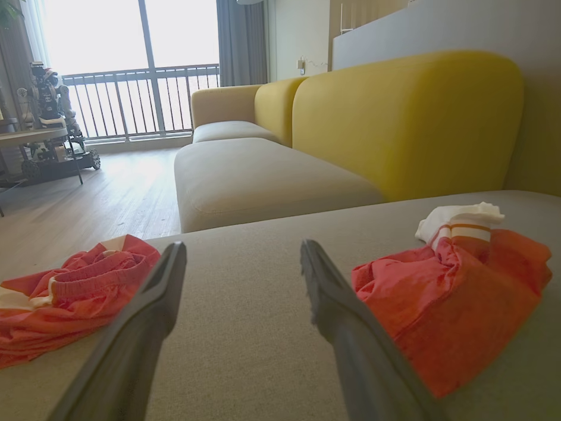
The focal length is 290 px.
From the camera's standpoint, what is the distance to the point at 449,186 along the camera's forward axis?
853mm

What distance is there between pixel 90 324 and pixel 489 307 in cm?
36.2

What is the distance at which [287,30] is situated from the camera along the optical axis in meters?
2.712

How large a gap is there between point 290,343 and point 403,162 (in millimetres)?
715

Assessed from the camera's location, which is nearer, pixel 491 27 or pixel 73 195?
pixel 491 27

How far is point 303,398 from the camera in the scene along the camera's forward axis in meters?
0.234

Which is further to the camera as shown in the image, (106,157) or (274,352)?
(106,157)

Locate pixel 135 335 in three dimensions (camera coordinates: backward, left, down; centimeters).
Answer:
(-6.3, 3.4, 2.9)

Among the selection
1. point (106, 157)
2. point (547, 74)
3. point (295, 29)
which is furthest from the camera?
point (106, 157)

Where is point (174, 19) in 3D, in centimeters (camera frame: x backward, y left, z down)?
(-340.6, 126.3, -229.7)

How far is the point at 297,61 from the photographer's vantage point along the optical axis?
253.5 centimetres

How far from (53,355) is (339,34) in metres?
2.197

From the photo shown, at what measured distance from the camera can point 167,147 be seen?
367.1cm

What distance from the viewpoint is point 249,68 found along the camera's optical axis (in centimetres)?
360.0

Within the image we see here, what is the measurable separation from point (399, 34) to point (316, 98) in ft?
1.358

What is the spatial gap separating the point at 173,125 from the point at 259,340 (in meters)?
4.025

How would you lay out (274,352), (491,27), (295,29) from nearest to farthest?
(274,352) → (491,27) → (295,29)

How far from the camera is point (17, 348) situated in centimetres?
24.8

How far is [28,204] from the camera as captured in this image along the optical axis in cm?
179.4

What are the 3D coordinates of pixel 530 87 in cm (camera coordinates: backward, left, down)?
(-82.1, -64.5, -31.7)

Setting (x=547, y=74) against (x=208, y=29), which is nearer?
(x=547, y=74)

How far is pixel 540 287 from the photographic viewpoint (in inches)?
11.20

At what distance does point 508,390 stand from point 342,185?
2.193 feet
